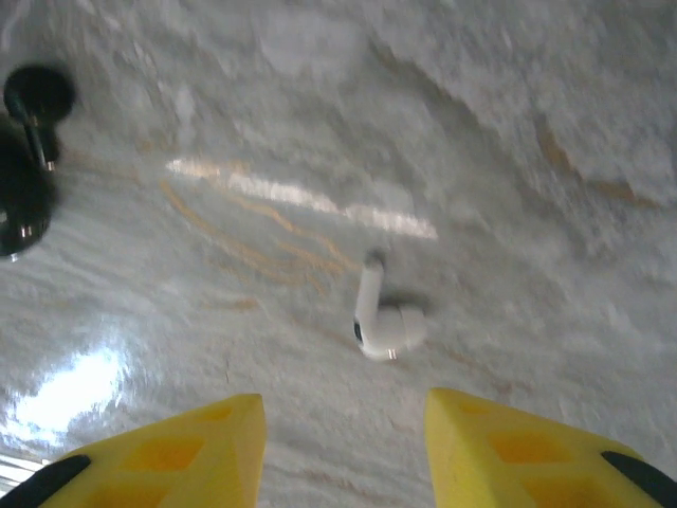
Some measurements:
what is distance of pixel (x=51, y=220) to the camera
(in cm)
14.1 centimeters
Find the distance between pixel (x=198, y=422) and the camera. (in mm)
75 millimeters
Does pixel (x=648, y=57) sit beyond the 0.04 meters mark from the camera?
yes
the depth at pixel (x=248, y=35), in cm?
9.5 centimeters
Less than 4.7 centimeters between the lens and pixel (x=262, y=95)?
no
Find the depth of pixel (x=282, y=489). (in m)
0.233 meters
